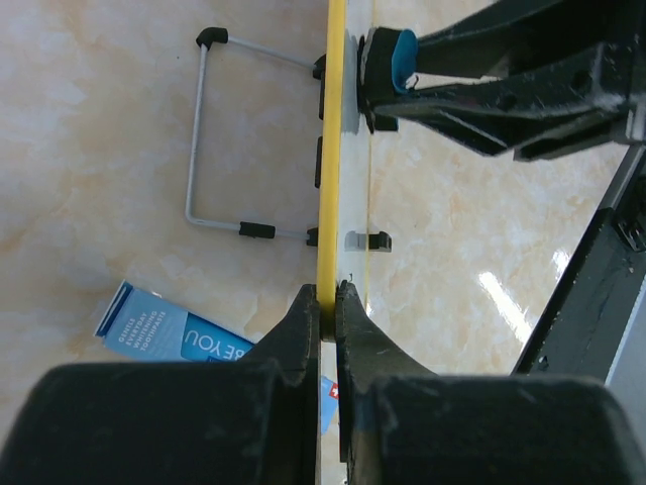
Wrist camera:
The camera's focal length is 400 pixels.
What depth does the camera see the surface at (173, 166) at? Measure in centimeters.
It's 28.0 centimeters away.

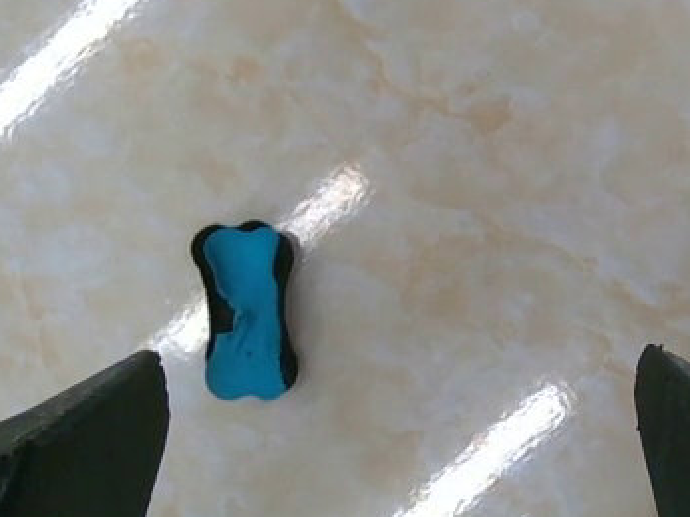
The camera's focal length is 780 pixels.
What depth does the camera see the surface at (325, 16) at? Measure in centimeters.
It's 35.3 centimeters away.

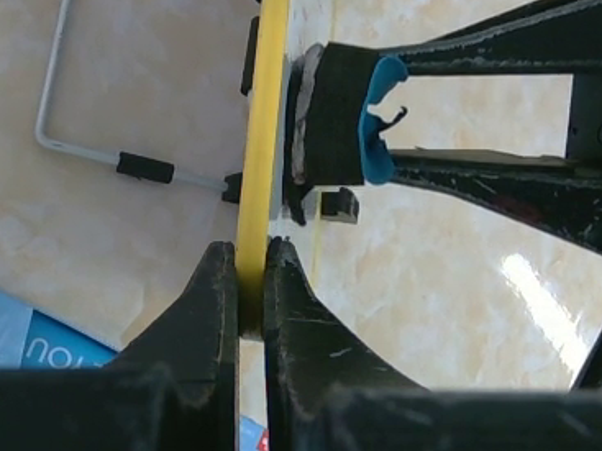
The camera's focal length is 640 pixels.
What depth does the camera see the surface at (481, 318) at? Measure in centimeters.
It's 41.8 centimeters away.

